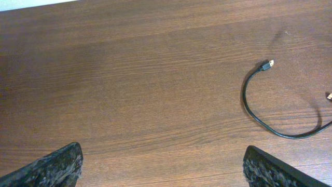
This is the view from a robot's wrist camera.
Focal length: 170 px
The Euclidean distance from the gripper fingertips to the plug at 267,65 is 37.0 cm.
